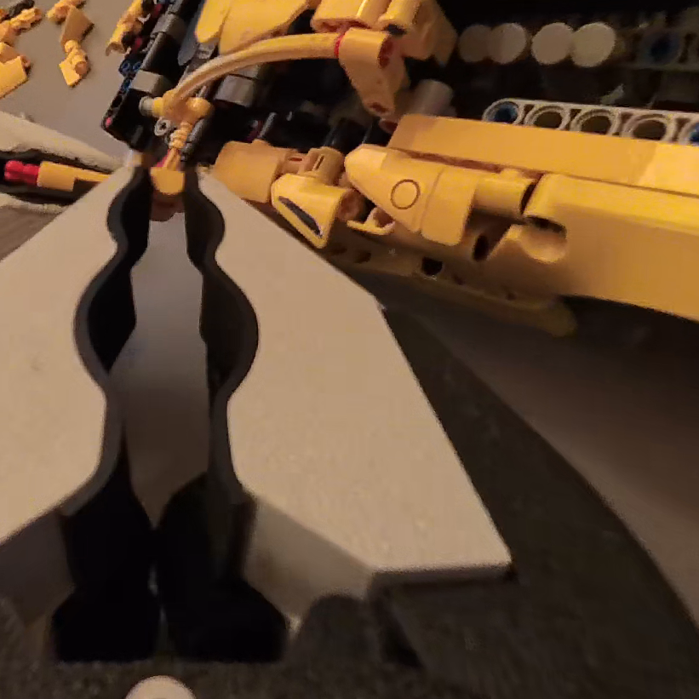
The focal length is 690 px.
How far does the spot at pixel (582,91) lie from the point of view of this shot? Maybe 157 mm.
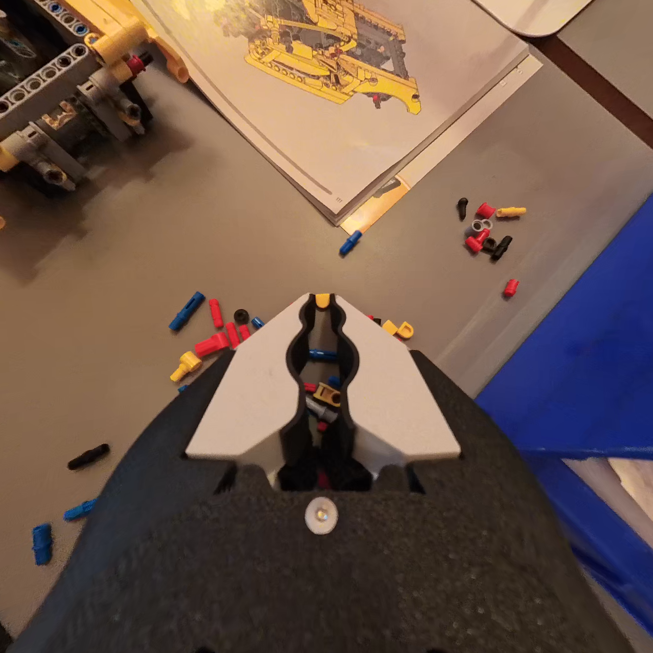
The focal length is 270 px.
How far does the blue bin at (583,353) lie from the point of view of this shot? Maybe 97 mm.
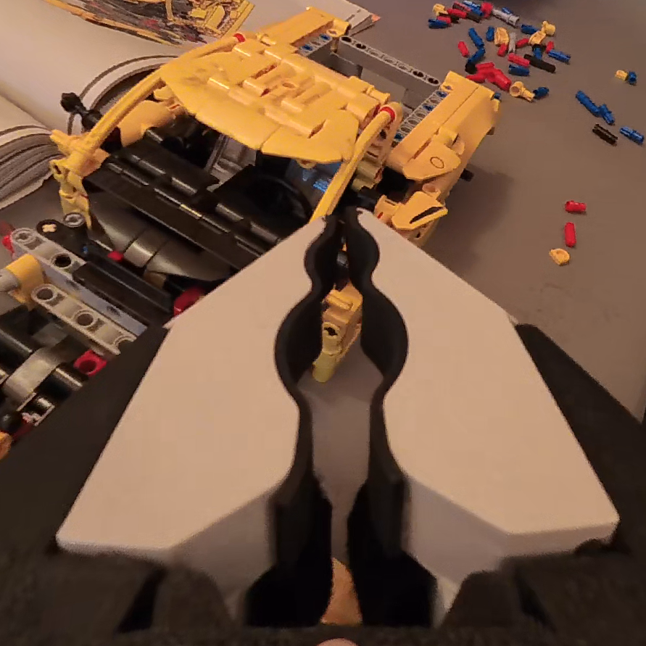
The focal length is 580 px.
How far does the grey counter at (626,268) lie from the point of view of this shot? Maybe 276 mm.
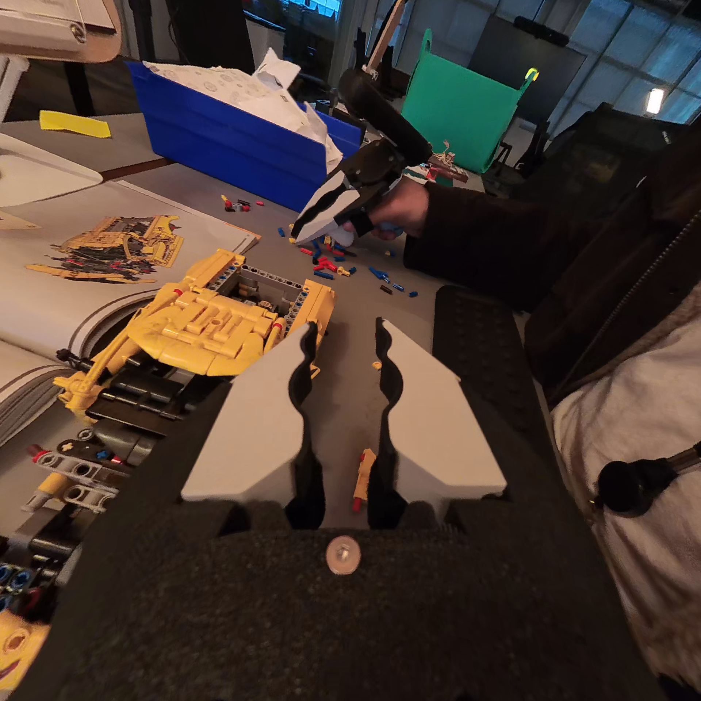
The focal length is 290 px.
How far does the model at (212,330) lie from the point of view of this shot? Maybe 167 mm.
